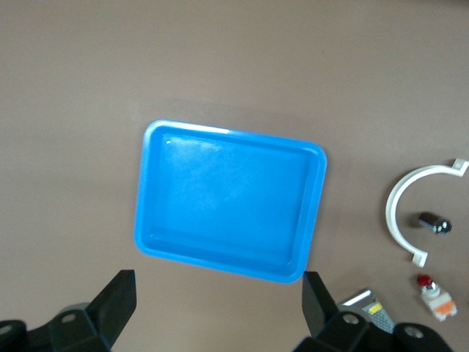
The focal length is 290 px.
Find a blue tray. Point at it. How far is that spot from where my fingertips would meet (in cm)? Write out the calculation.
Where the fingertips would meet: pixel (218, 286), depth ≈ 16.4 cm
Blue tray: pixel (229, 199), depth ≈ 54.7 cm
Forward = object depth - fingertip depth = 54.7 - 16.4 = 38.3 cm
Right of the fingertips ≈ -0.5 cm
Down from the fingertips ≈ -2.3 cm
Straight-line distance = √(forward² + right² + down²) = √(38.3² + (-0.5)² + (-2.3)²) = 38.4 cm
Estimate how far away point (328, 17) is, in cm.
48.8
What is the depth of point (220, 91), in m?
0.523
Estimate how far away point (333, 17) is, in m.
0.487
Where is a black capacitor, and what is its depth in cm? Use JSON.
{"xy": [438, 224], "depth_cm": 46.6}
